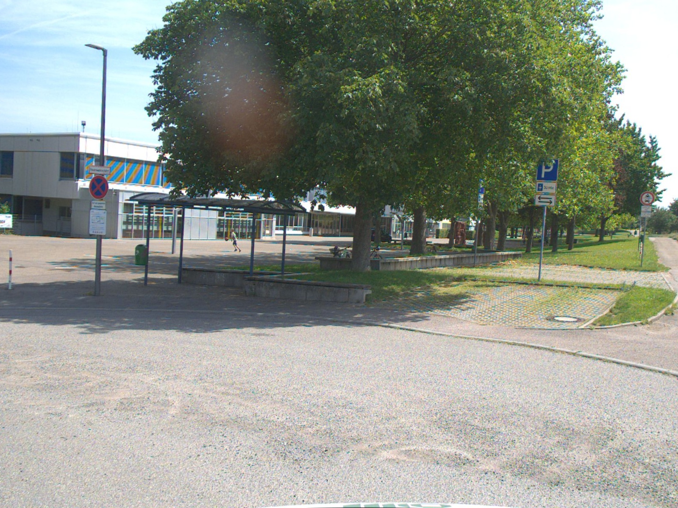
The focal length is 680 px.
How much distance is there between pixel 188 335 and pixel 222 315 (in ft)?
9.53

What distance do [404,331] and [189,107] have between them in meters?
10.1

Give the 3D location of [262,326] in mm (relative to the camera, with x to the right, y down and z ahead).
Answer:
(-1453, 1304, 12995)

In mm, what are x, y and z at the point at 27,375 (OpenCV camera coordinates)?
(-3721, 1390, 8310)

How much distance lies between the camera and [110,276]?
2387 cm

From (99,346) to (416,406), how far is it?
5861 millimetres

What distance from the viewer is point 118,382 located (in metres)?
7.91

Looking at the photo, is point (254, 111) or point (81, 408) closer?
point (81, 408)

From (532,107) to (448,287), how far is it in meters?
5.20

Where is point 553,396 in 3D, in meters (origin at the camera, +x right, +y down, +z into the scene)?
(2.23, 1.41, 7.06)

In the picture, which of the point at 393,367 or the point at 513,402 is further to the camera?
the point at 393,367

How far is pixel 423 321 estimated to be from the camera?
13203mm

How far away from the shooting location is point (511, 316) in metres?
14.3

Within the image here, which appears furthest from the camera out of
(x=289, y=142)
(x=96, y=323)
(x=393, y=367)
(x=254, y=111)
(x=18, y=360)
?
(x=254, y=111)

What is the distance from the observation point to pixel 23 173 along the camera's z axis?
6031 cm

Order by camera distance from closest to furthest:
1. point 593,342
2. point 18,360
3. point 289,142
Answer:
point 18,360
point 593,342
point 289,142

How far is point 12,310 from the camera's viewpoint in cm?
1590

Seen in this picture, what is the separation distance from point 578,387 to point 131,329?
26.7ft

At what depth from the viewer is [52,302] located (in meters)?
16.8

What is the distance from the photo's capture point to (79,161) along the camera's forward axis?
5668 centimetres

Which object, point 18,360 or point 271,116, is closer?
point 18,360

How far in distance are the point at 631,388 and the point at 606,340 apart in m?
3.78

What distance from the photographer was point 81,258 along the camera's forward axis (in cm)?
3195
